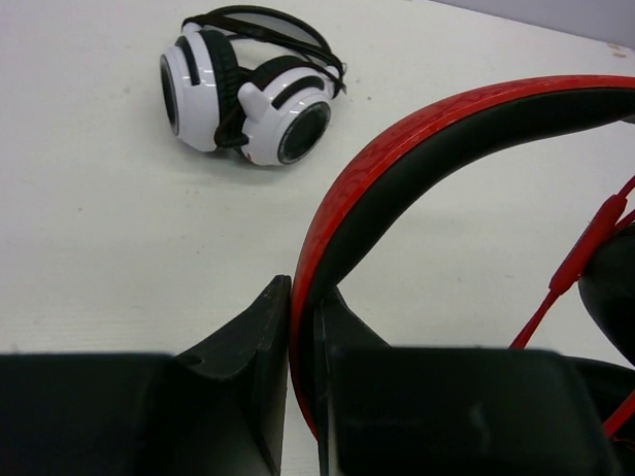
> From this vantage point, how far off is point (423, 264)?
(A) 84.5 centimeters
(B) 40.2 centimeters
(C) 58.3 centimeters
B
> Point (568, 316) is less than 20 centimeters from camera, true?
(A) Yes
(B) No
B
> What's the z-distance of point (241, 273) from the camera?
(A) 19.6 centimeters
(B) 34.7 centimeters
B
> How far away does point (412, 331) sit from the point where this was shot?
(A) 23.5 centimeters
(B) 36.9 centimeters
B
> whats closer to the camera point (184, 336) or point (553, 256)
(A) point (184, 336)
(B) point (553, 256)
A
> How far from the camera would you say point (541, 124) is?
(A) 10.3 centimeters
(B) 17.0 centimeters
A
